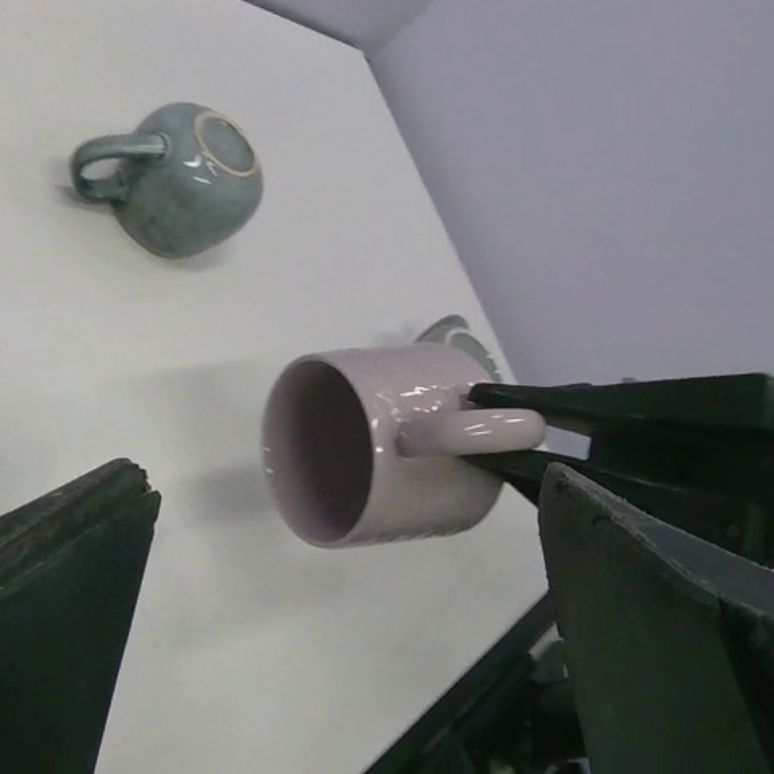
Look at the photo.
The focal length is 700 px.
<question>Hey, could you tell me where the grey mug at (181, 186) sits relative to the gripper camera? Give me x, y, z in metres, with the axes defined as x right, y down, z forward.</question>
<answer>[-0.118, -0.134, 0.449]</answer>
